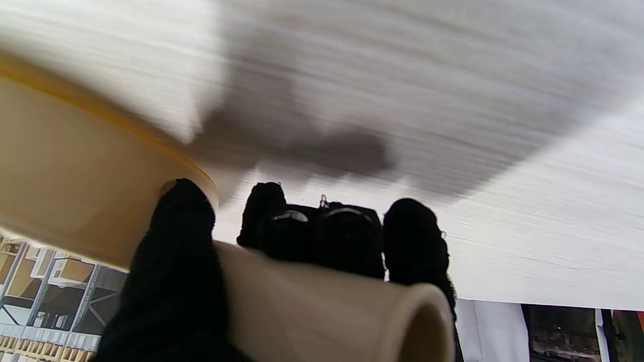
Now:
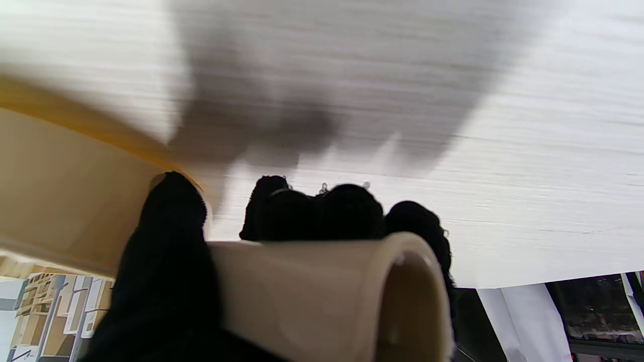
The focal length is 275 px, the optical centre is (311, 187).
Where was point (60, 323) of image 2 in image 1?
[27, 266]
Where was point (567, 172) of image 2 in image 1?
[568, 202]
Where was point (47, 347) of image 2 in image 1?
[12, 287]
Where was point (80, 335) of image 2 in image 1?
[47, 280]
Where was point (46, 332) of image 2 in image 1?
[12, 272]
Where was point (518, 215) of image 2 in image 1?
[500, 239]
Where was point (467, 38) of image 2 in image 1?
out of view
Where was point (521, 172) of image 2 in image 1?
[511, 194]
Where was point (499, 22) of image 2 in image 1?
out of view
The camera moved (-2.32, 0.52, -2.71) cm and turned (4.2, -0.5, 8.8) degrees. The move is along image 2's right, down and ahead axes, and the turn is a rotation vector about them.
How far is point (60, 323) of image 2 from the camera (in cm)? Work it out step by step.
Match in image 1: (27, 266)
Lens distortion: small
Without the rotation = (27, 266) rotated by (-4.2, 0.5, -8.8) degrees = (41, 331)
Parallax in x = 41 - 60 = -19 px
Pixels from centre = 41 - 311 = -270 px
Depth = (focal length * move right - pixels from centre * move ahead) / parallax = (275 * (-2.32) - (-270) * (-2.71)) / (-19) = (-638 - 731.7) / (-19) = -1369.7 / (-19) = 72.1 cm
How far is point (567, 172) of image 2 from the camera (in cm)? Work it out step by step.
Match in image 1: (568, 202)
Lens distortion: small
Without the rotation = (568, 202) rotated by (-4.2, 0.5, -8.8) degrees = (574, 182)
Parallax in y = 182 - 172 = 10 px
Pixels from centre = 182 - 187 = -5 px
Depth = (focal length * move down - pixels from centre * move ahead) / parallax = (275 * 0.52 - (-5) * (-2.71)) / 10 = (143 - 13.55) / 10 = 129.45 / 10 = 12.9 cm
